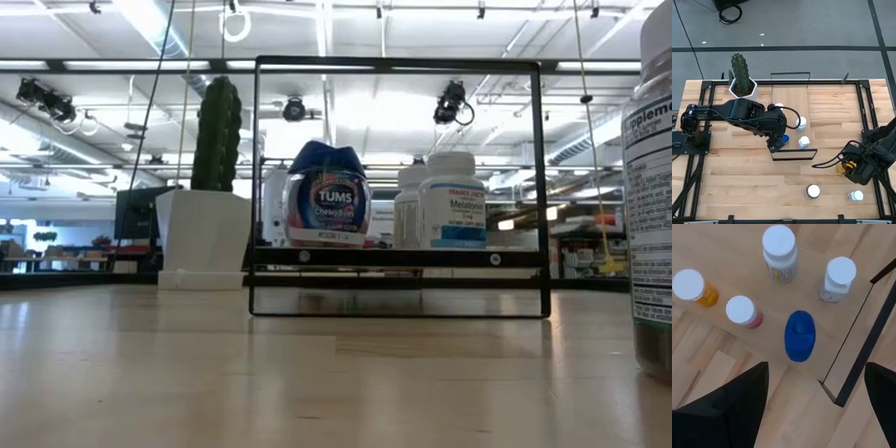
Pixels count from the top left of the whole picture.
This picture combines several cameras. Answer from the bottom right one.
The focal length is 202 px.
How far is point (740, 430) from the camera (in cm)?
6.8
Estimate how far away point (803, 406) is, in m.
0.39
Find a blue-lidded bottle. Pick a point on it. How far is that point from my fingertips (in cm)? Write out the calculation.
Where the fingertips would meet: pixel (820, 373), depth ≈ 11.0 cm
Blue-lidded bottle: pixel (800, 335), depth ≈ 25.6 cm
Ahead = object depth - fingertip depth = 25.6 - 11.0 = 14.6 cm
Right of the fingertips ≈ -1.2 cm
Down from the fingertips ≈ -2.2 cm
Distance = sqrt(ahead^2 + right^2 + down^2) = sqrt(14.6^2 + (-1.2)^2 + (-2.2)^2) = 14.8 cm
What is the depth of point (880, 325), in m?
0.21
